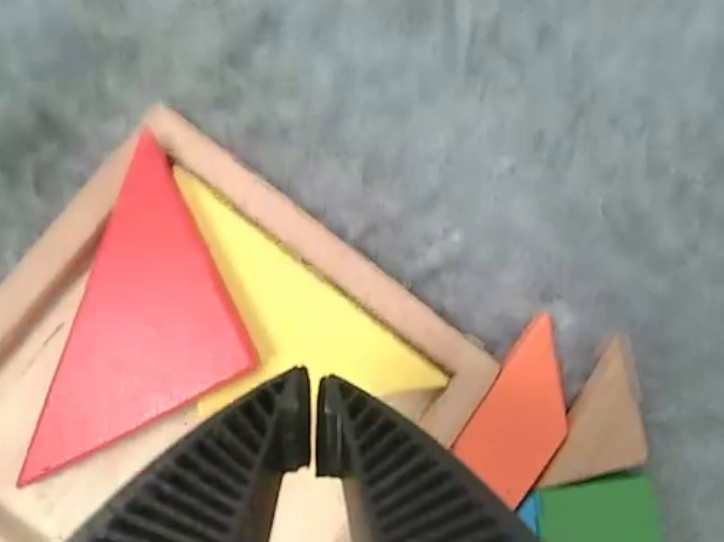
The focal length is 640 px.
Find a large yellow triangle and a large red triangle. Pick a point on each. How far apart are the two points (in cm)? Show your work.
Large yellow triangle: at (306, 328), depth ≈ 17.9 cm
Large red triangle: at (144, 320), depth ≈ 17.3 cm
Difference across the image ≈ 4.3 cm
Depth difference = 17.9 − 17.3 = 0.6 cm
Distance = √(difference across the image² + depth difference²) = √(4.3² + 0.6²) = 4.3 cm
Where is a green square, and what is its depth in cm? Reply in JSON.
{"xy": [597, 539], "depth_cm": 18.2}
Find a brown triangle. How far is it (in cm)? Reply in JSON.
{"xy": [607, 418], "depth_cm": 19.2}
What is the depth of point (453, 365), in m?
0.182
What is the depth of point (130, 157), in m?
0.182
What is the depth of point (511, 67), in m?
0.205
